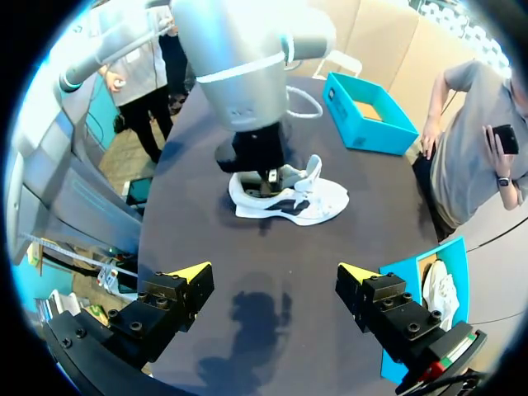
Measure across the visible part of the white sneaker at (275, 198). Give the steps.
Real span ≈ 25.8 cm
Edge pixels: (236, 208), (338, 184)
Apparent span = √((338 - 236)² + (208 - 184)²) = 105 px
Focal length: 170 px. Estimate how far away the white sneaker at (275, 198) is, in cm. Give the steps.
Depth = focal length × real span / apparent span = 170 × 25.8 / 105 = 41.8 cm
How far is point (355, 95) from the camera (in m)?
0.688
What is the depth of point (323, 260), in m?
0.390
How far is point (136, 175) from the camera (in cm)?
129.7
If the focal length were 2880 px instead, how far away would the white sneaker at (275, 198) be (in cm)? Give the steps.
Depth = focal length × real span / apparent span = 2880 × 25.8 / 105 = 707.7 cm
